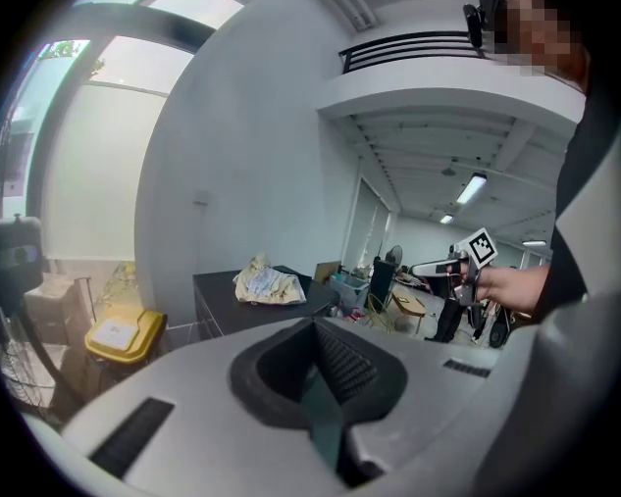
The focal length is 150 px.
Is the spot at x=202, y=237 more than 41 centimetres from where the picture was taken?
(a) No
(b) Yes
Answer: (b)
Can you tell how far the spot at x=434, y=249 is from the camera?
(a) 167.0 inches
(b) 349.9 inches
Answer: (a)
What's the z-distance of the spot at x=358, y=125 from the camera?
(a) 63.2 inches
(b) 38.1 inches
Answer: (a)
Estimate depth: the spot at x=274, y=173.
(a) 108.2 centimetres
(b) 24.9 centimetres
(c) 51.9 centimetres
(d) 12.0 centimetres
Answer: (a)
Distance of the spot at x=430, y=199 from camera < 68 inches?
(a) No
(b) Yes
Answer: (a)
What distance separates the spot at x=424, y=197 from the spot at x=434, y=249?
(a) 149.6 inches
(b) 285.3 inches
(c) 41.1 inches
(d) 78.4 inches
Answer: (d)
